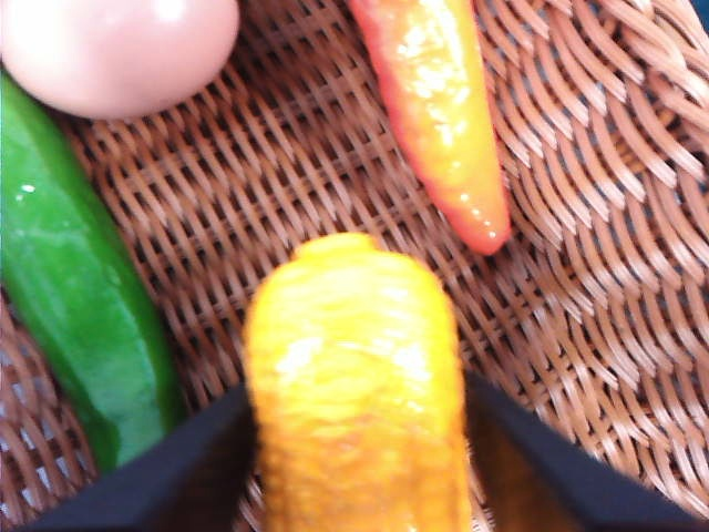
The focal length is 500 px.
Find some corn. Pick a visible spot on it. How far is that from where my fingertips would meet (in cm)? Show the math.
Where the fingertips would meet: pixel (366, 387), depth ≈ 12.3 cm
Corn: pixel (355, 378), depth ≈ 9.2 cm
Forward = object depth - fingertip depth = 9.2 - 12.3 = -3.1 cm
Right of the fingertips ≈ -0.2 cm
Down from the fingertips ≈ -0.9 cm
Distance = sqrt(forward^2 + right^2 + down^2) = sqrt((-3.1)^2 + (-0.2)^2 + (-0.9)^2) = 3.2 cm
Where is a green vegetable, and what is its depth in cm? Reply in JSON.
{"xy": [78, 321], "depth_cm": 12.6}
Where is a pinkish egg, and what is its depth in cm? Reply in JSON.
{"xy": [112, 50], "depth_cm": 12.2}
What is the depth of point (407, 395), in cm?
9.3
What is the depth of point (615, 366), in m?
0.137
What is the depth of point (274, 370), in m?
0.095
